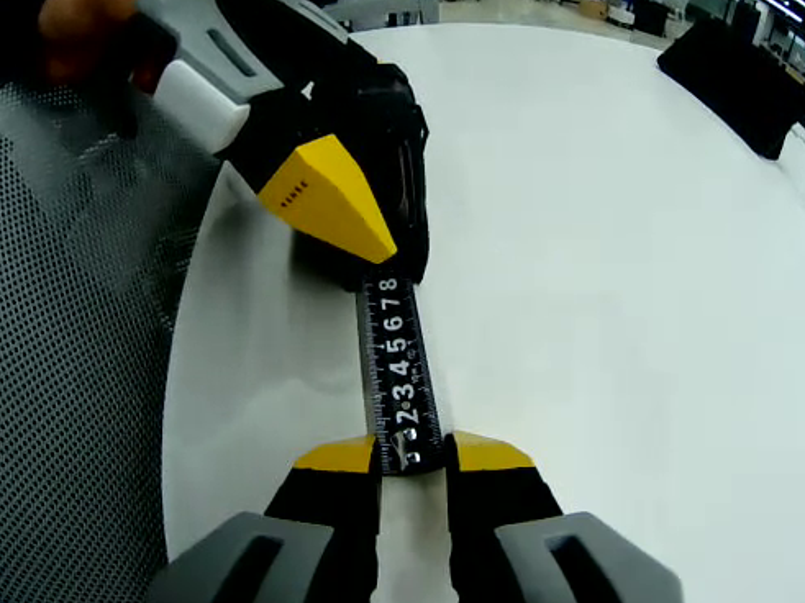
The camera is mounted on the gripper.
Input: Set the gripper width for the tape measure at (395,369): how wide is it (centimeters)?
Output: 2.5 centimeters
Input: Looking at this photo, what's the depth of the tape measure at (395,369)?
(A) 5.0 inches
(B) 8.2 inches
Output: A
